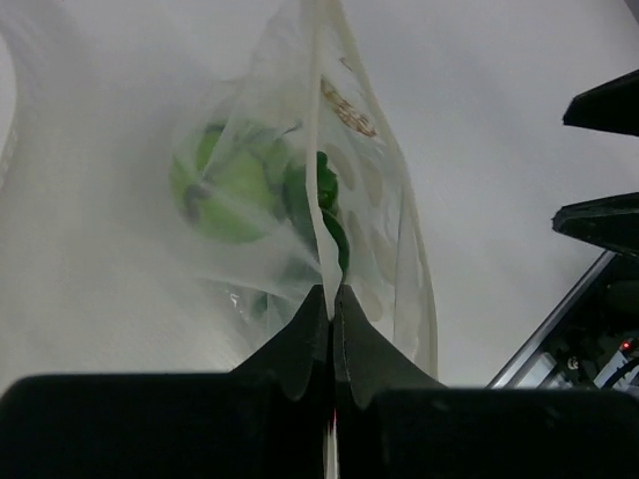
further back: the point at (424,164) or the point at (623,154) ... point at (623,154)
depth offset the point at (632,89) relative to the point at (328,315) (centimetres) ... 4.7
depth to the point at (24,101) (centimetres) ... 33.7
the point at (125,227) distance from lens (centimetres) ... 35.3
